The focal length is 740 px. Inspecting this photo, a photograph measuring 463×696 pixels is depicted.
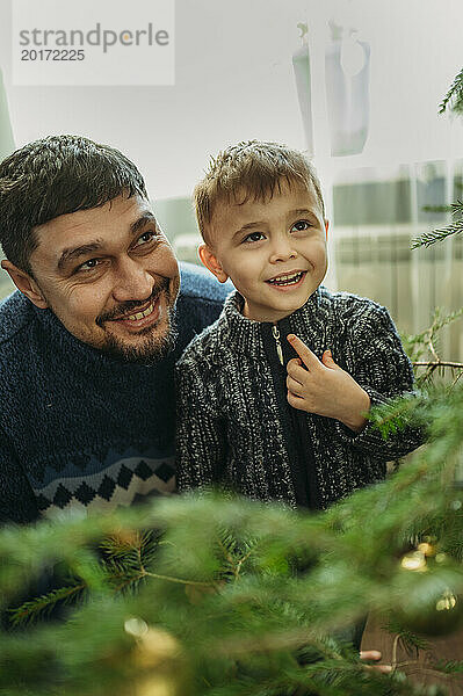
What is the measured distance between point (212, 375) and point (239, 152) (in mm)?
350

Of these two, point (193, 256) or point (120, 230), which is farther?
point (193, 256)

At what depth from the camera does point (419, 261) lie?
7.93 ft

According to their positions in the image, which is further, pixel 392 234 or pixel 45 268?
pixel 392 234

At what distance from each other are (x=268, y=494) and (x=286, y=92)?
156 cm

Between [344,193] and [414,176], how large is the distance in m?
0.23

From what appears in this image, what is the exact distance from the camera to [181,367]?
48.4 inches

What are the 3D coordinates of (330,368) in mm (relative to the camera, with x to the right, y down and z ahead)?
(146, 30, 1097)

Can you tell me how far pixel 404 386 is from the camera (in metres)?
1.12

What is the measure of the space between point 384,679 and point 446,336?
2.15m

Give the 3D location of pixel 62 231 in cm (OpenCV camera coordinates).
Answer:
(-25, -17, 111)

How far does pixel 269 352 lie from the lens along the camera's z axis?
1166 mm

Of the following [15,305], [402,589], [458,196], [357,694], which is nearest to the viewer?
[402,589]

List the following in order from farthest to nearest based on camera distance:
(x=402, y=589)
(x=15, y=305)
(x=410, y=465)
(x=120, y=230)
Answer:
(x=15, y=305)
(x=120, y=230)
(x=410, y=465)
(x=402, y=589)

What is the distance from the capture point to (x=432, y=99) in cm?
229

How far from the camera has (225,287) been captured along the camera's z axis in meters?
1.44

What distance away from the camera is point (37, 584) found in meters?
1.19

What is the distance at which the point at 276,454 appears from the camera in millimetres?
1145

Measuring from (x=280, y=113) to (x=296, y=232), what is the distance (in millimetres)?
1378

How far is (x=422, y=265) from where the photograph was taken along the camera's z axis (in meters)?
2.42

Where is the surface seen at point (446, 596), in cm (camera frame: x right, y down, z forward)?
(11, 13, 39)

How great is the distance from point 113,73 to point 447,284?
124cm

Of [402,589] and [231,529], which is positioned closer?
[402,589]
